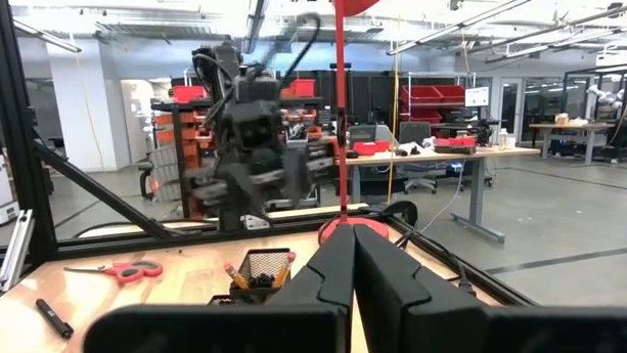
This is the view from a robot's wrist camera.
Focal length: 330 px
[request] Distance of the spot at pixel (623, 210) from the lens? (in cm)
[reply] Maybe 332.3 cm.
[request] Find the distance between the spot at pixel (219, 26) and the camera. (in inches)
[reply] That's 189.1 in.
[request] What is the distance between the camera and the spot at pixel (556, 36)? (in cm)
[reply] 524.6 cm, roughly.
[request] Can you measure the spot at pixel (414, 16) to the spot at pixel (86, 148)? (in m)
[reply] My estimate is 5.149 m.
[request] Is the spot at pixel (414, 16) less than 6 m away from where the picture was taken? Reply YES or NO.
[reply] YES.
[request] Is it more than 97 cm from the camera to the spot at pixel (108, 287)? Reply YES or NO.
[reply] NO.
